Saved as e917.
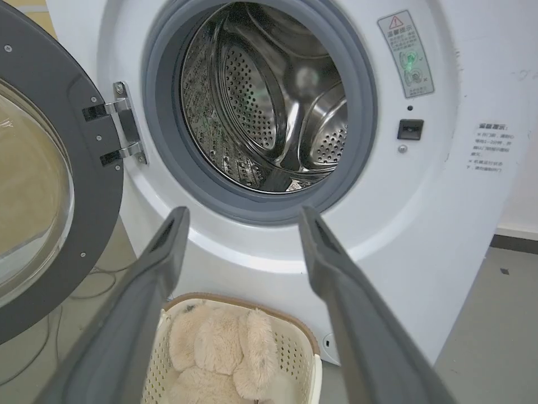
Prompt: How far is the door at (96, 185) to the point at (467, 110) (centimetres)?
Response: 47.9 cm

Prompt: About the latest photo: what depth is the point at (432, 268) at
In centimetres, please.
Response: 35.7 cm

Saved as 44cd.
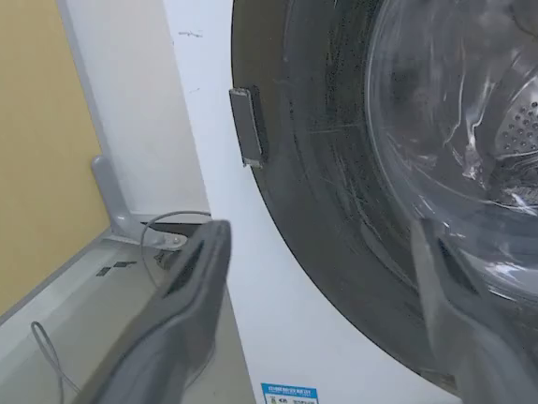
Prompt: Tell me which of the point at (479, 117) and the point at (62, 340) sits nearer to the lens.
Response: the point at (479, 117)

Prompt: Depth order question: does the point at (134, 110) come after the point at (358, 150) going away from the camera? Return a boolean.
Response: true

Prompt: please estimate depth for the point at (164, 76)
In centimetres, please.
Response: 100.4 cm

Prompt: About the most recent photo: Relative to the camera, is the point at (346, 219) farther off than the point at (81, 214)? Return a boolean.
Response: false

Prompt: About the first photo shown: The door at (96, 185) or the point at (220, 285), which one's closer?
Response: the door at (96, 185)

